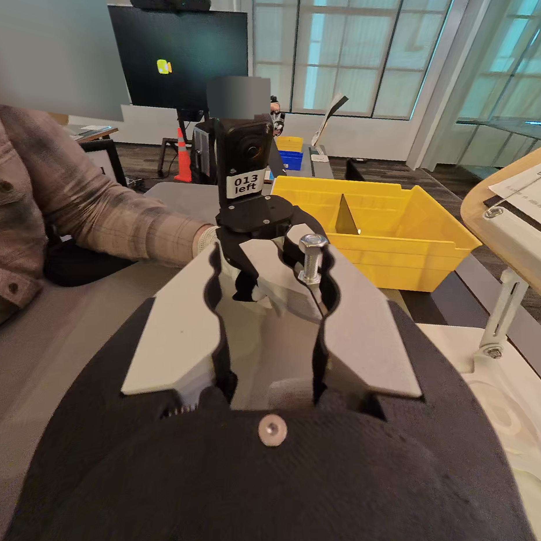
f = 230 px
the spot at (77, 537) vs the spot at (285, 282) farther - The spot at (285, 282).
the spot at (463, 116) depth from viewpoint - 3.98 metres.
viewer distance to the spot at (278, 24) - 3.76 metres.
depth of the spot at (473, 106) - 3.88 metres.
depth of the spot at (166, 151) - 4.71 metres.
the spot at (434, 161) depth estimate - 4.46 metres.
